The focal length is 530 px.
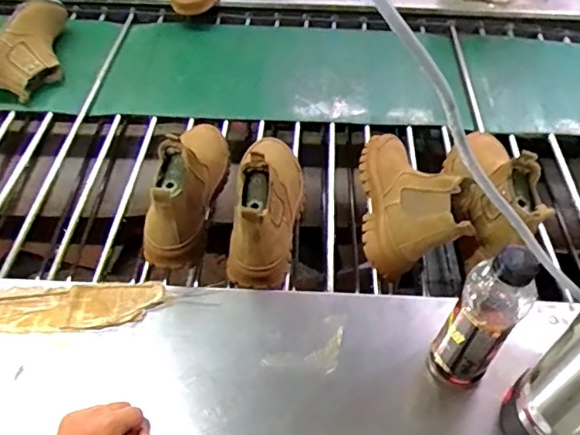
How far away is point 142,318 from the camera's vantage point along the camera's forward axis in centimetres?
69.6

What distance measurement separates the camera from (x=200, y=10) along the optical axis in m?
1.177

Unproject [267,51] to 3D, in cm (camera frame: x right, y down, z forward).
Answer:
(-5.0, -36.7, 116.4)

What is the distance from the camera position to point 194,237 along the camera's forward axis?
0.787m

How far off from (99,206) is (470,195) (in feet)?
2.713

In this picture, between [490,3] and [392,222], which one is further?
[490,3]

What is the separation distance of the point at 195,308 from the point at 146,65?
606 mm

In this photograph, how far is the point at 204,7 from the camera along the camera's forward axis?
117.8 centimetres

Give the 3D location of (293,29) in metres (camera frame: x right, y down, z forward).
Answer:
(0.008, -0.433, 1.215)

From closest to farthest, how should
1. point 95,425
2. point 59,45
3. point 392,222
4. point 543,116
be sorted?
point 95,425 < point 392,222 < point 59,45 < point 543,116

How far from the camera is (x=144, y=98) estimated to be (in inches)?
43.36

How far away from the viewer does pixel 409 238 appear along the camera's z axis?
77.3 cm

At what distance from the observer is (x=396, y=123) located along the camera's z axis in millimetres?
1039

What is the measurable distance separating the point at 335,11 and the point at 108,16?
1.678 ft

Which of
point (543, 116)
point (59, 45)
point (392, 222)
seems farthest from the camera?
point (543, 116)

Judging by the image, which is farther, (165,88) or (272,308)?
(165,88)

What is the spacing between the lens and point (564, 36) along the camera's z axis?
49.62 inches

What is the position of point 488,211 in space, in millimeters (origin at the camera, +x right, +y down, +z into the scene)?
(295, -9, 783)

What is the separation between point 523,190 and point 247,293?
413 millimetres

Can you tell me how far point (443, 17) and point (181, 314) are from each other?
0.981 meters

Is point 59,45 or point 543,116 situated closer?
point 59,45

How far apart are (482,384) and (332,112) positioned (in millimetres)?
575

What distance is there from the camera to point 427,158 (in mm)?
1431
